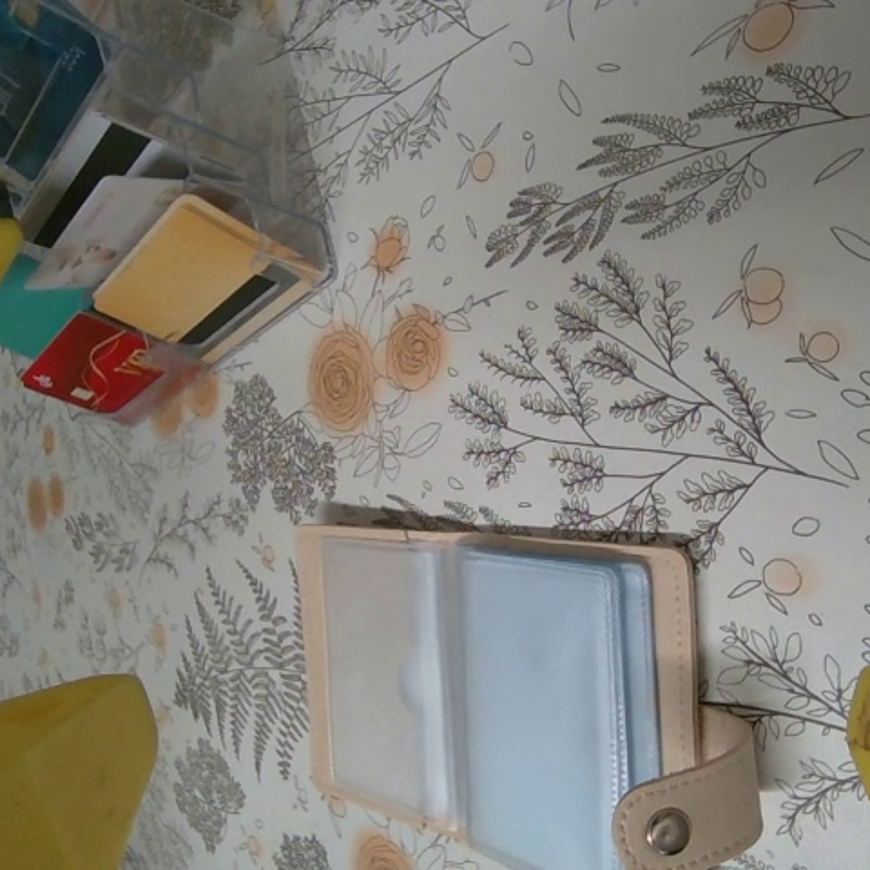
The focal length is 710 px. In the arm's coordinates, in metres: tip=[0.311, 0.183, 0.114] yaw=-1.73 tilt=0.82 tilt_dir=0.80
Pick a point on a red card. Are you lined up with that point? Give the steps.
Red card: at (95, 367)
Spot straight below the gripper: (775, 577)
Gap right in the image ~ -0.295 m
Gap up in the image ~ 0.070 m
Image right, in the arm's axes = (cos(yaw), sin(yaw)) = (cos(-1.73), sin(-1.73)) = (-0.159, -0.987)
Image up, in the arm's axes = (-sin(yaw), cos(yaw)) = (0.987, -0.159)
Move = gap right * image right + gap up * image up = -0.295 * (-0.159, -0.987) + 0.070 * (0.987, -0.159) = (0.116, 0.280) m
Target = tip + move = (0.311, 0.183) + (0.116, 0.280) = (0.427, 0.463) m
Length of the move = sqrt(0.116**2 + 0.280**2) = 0.303 m
Lined up (within 0.02 m)? 0.303 >= 0.02, so no
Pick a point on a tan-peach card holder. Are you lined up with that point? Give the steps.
Tan-peach card holder: at (695, 816)
Spot straight below the gripper: (775, 577)
Gap right in the image ~ -0.008 m
Gap up in the image ~ -0.049 m
Image right, in the arm's axes = (cos(yaw), sin(yaw)) = (cos(-1.73), sin(-1.73)) = (-0.159, -0.987)
Image up, in the arm's axes = (-sin(yaw), cos(yaw)) = (0.987, -0.159)
Move = gap right * image right + gap up * image up = -0.008 * (-0.159, -0.987) + (-0.049) * (0.987, -0.159) = (-0.047, 0.016) m
Target = tip + move = (0.311, 0.183) + (-0.047, 0.016) = (0.264, 0.199) m
Length of the move = sqrt((-0.047)**2 + 0.016**2) = 0.050 m
Lined up (within 0.02 m)? 0.050 >= 0.02, so no
